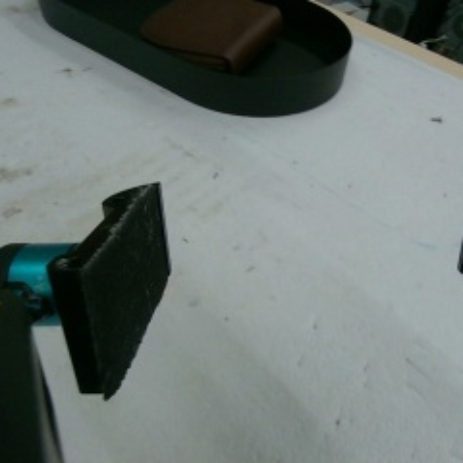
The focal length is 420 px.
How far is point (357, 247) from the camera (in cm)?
22.3
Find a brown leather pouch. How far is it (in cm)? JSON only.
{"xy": [217, 33], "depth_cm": 30.8}
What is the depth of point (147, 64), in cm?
30.1
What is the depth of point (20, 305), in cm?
6.6
